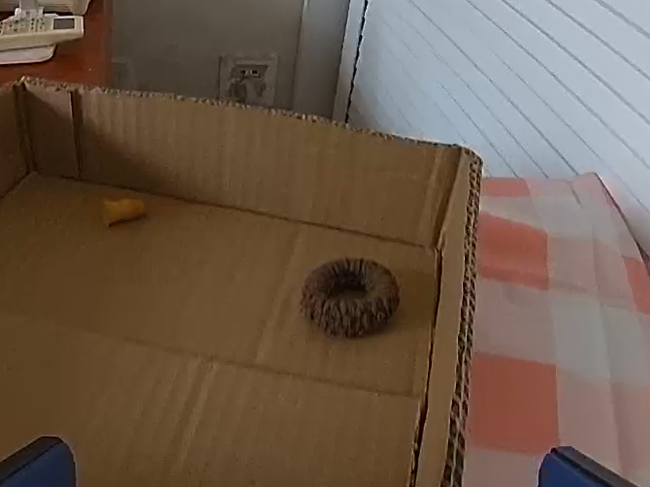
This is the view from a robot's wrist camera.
Prompt: Edge to edge, how wide is the brown knitted scrunchie? Use a full sentence.
Response: From the image, the width of the brown knitted scrunchie is estimated at 1.7 inches.

Prompt: Given the cardboard box and the brown knitted scrunchie, return the one closer to the camera. Use a full sentence.
Response: From the camera's viewpoint, the closer of the cardboard box and the brown knitted scrunchie is the cardboard box.

Prompt: Report the point-to-point distance between the brown knitted scrunchie at (346,296) and the cardboard box at (272,471). Use a full sentence.
Response: Measured in 3D, the distance from the brown knitted scrunchie at (346,296) to the cardboard box at (272,471) is 3.7 inches.

